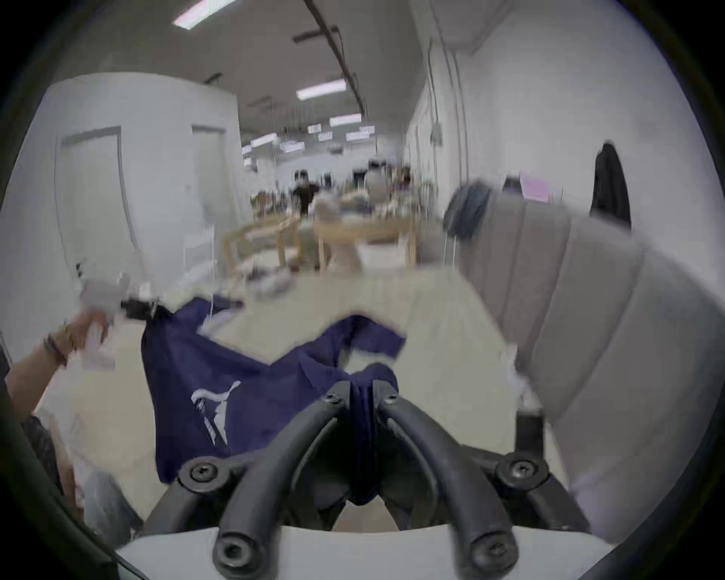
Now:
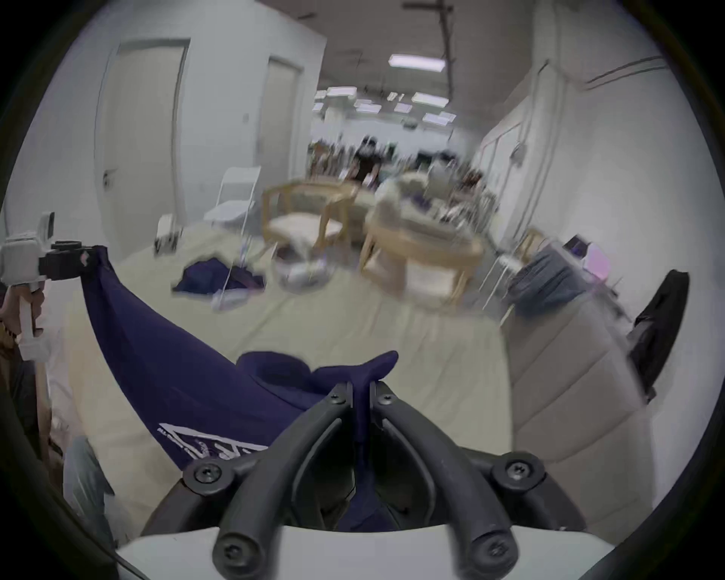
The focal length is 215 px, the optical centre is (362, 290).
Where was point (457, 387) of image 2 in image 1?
[431, 317]
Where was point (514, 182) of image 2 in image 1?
[442, 160]
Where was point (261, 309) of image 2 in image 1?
[245, 320]
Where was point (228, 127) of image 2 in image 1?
[175, 198]
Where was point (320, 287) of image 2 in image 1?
[290, 289]
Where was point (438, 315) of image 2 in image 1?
[399, 278]
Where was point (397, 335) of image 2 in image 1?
[365, 299]
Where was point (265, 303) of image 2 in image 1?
[248, 314]
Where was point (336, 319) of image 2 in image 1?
[310, 306]
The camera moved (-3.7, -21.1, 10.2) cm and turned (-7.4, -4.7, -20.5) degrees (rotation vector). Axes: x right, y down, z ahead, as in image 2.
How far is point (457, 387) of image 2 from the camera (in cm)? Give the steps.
In image 1: (431, 317)
Lens distortion: too large to triangulate
Estimated depth ≈ 57.6 cm
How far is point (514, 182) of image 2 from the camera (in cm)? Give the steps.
In image 1: (442, 160)
Lens distortion: too large to triangulate
Estimated depth ≈ 236.2 cm
